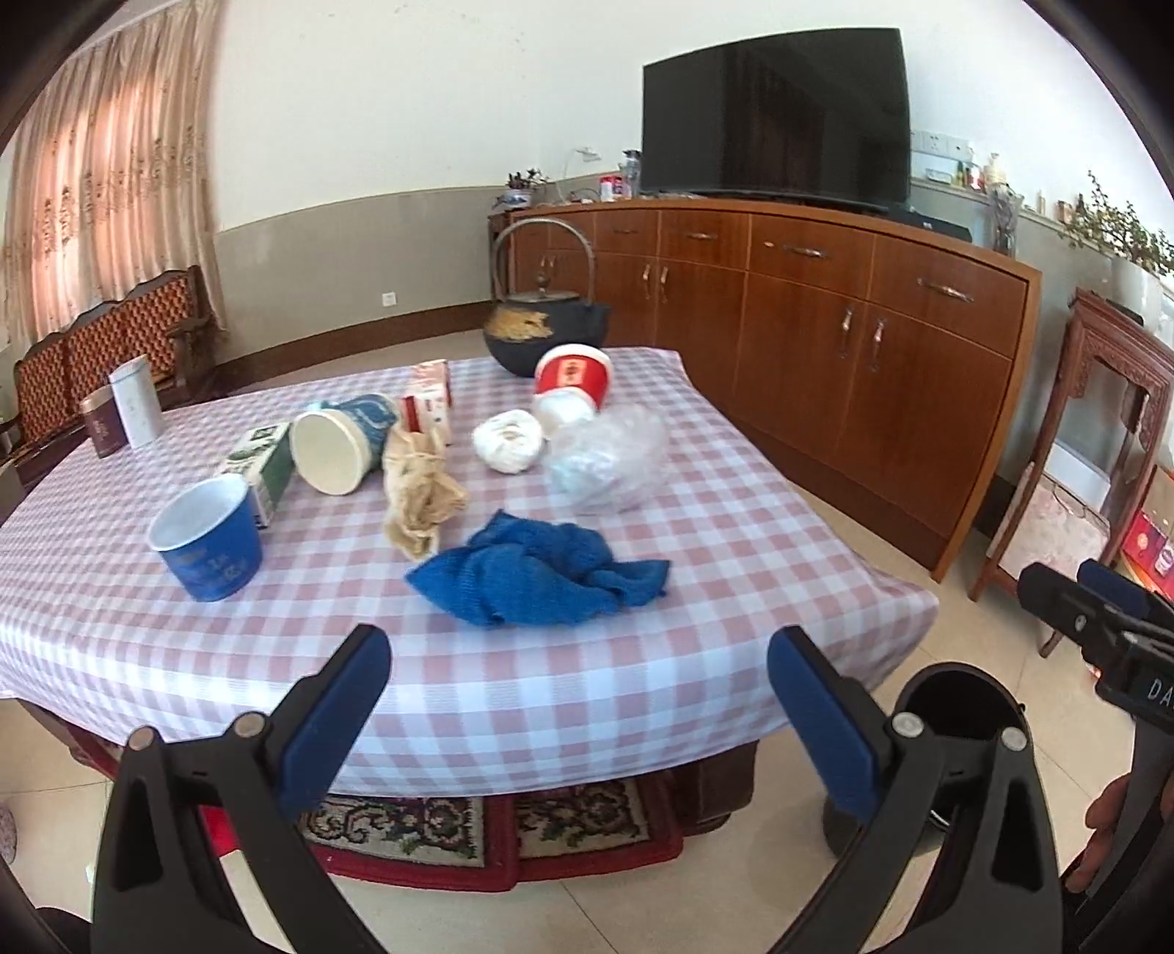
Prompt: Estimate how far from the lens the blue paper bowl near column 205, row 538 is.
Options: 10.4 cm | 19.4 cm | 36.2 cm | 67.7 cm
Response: 19.4 cm

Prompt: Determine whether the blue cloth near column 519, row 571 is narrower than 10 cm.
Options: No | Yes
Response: Yes

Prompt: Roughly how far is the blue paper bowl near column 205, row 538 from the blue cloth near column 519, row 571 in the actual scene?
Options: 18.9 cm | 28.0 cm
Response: 18.9 cm

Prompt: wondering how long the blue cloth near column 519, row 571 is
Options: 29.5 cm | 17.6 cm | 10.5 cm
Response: 10.5 cm

